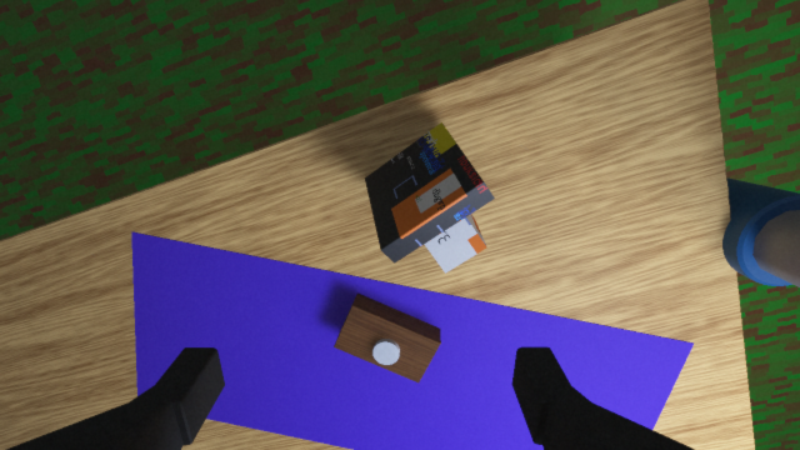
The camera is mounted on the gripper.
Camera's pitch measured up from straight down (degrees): 17
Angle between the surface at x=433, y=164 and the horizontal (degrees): 64
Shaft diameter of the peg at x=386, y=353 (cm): 2.8
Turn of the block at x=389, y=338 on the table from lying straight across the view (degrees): 24
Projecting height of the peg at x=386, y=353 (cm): 0.6
